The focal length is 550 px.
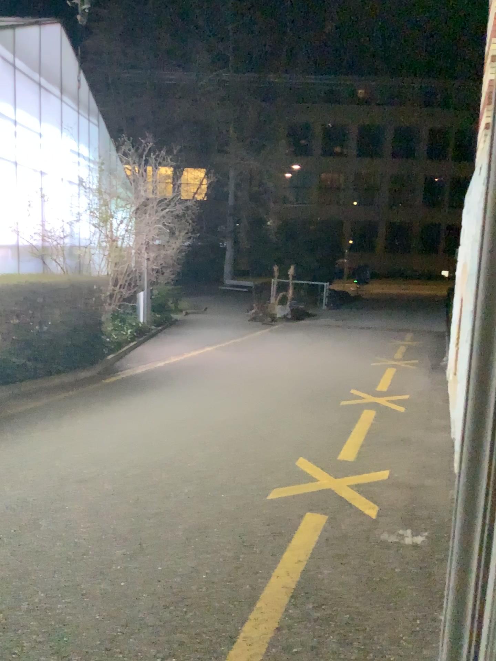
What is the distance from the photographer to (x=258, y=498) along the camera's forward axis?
407 centimetres

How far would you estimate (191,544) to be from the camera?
3369 millimetres

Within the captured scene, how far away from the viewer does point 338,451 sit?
16.4 feet

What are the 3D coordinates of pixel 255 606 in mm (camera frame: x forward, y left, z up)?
(2779, -45, -1440)

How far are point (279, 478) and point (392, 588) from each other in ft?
5.27

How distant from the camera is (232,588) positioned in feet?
9.60

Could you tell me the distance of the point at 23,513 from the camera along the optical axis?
12.2 feet

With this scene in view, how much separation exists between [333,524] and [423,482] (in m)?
1.07

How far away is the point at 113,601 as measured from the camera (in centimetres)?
279

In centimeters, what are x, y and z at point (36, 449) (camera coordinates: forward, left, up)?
(495, 191, -114)

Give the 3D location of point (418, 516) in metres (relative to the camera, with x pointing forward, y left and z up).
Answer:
(3.79, -1.19, -1.34)

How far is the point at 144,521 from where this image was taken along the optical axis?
3654 mm

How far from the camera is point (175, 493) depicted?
412 centimetres

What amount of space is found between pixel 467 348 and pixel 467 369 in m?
0.04

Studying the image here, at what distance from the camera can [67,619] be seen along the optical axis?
2643mm
